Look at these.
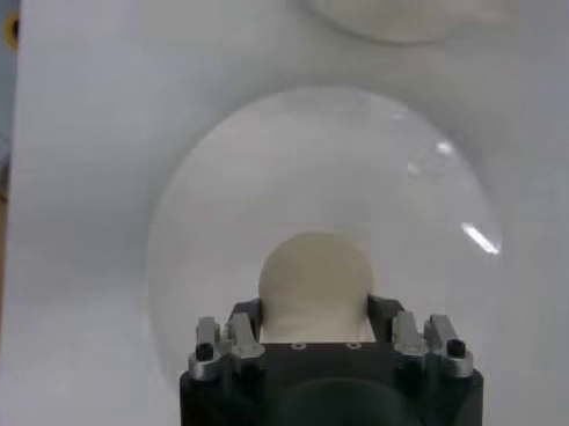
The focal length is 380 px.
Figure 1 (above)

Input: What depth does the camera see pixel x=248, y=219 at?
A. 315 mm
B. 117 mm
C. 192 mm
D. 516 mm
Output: A
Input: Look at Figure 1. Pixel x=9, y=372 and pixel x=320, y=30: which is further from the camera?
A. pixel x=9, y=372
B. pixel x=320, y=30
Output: B
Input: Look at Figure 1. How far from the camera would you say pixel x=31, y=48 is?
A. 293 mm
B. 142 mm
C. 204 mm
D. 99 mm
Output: A
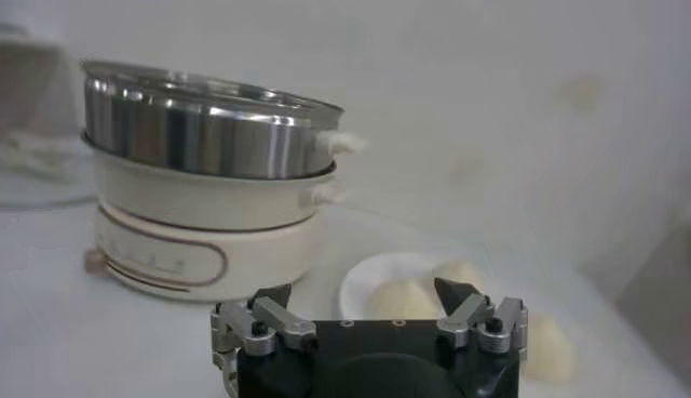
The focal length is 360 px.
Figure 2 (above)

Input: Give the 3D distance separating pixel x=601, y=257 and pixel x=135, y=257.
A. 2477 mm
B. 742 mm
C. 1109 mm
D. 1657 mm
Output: B
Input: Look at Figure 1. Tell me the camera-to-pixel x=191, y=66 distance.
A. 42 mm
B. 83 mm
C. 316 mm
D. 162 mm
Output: C
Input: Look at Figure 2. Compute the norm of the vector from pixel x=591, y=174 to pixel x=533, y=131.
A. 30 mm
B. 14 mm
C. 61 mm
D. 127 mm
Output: D
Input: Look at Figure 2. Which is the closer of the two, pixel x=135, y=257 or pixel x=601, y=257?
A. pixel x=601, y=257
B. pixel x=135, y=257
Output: B
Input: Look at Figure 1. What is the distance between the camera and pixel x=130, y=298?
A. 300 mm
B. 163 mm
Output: A
